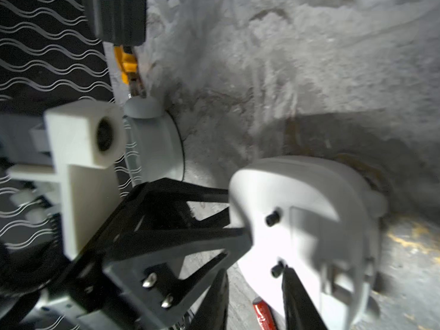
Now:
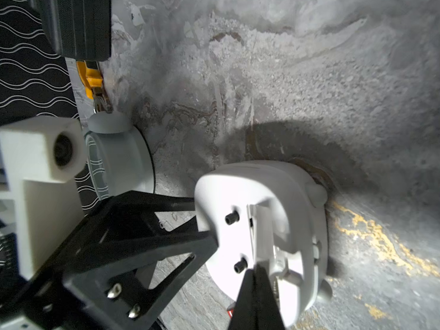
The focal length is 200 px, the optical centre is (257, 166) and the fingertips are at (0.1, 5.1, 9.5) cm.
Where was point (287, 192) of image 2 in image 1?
[340, 197]
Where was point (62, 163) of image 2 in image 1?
[103, 149]
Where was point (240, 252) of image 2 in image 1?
[277, 255]
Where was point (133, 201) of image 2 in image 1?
[167, 189]
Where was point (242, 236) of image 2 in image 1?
[282, 240]
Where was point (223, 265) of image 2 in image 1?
[258, 268]
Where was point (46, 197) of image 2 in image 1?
[88, 181]
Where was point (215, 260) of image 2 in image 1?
[248, 259]
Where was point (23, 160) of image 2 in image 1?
[69, 144]
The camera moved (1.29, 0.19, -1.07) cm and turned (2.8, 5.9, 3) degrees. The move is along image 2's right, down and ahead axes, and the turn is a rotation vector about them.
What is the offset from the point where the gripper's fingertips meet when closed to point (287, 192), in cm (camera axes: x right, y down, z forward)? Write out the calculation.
Match in image 1: (340, 197)
Lens distortion: small
Corrected for the turn = (340, 197) rotated by (-2.8, -5.9, -3) degrees = (319, 202)
Parallax in x = 319 - 287 = 32 px
Pixels from centre = 319 - 257 = 62 px
Depth = (focal length * move right - pixels from centre * move ahead) / parallax = (200 * 1.29 - 62 * (-1.07)) / 32 = (258 - (-66.34)) / 32 = 324.34 / 32 = 10.1 cm
Right of the camera = (x - centre x) * depth / focal length = (287 - 257) * 10.1 / 200 = 1.5 cm
Down from the camera = (y - centre y) * depth / focal length = (192 - 166) * 10.1 / 200 = 1.3 cm
Offset = (right, down, depth) - fingertips = (1.5, 1.3, 10.1) - (0.1, 5.1, 9.5) = (1.4, -3.8, 0.6) cm
Between the fingers? no
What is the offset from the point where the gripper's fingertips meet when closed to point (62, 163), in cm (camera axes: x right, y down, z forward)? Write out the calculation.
Match in image 1: (103, 149)
Lens distortion: small
Corrected for the turn = (103, 149) rotated by (-2.8, -5.9, -3) degrees = (67, 167)
Parallax in x = 67 - 62 = 5 px, too small to triangulate
Depth by eye ~ 11.7 cm
Right of the camera = (x - centre x) * depth / focal length = (62 - 257) * 11.7 / 200 = -11.4 cm
Down from the camera = (y - centre y) * depth / focal length = (163 - 166) * 11.7 / 200 = -0.2 cm
Offset = (right, down, depth) - fingertips = (-11.4, -0.2, 11.7) - (0.1, 5.1, 9.5) = (-11.5, -5.3, 2.2) cm
Between the fingers? no
